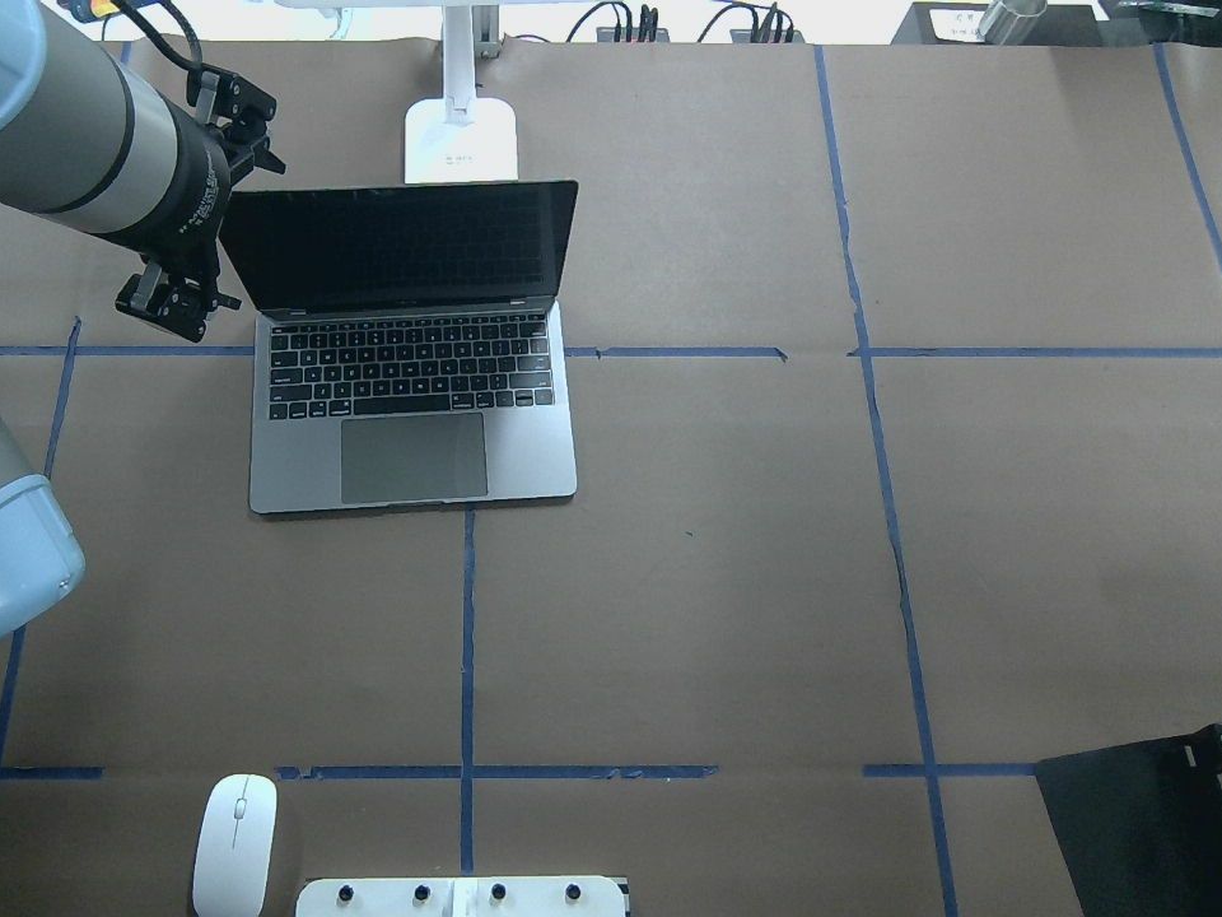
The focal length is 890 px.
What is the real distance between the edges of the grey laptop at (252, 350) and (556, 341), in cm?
30.3
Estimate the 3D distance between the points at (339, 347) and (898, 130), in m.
0.667
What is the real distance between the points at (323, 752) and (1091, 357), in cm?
84.0
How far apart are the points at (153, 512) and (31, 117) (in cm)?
57.4
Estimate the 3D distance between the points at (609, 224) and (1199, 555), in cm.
64.4
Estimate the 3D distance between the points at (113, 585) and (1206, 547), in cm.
101.1
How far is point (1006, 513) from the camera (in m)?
0.846
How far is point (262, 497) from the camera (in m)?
0.833
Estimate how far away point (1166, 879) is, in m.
0.735
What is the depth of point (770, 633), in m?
0.799
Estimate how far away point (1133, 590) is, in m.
0.820
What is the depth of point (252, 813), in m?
0.722
